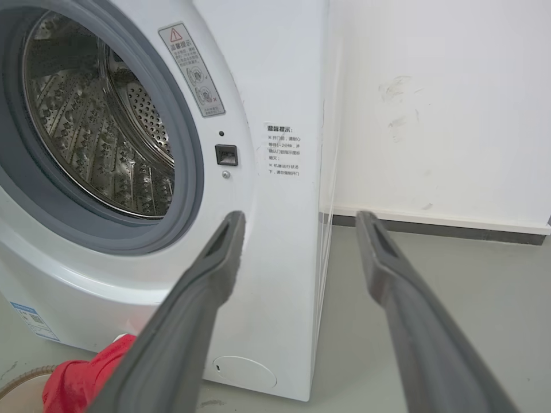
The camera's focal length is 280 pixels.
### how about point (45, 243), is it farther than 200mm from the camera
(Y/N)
Y

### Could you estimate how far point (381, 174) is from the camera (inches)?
34.1in

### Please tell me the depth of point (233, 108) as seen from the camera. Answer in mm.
269mm

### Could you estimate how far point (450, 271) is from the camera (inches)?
30.5in

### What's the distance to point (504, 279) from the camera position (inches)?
28.9in

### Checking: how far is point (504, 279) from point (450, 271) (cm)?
14.3cm

